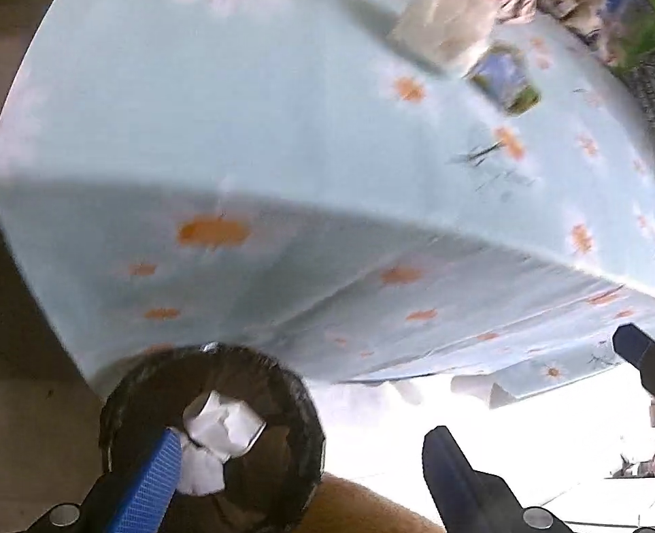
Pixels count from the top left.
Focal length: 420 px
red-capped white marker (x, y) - Not in frame
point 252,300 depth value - 26 centimetres
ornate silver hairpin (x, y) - Not in view
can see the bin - Yes
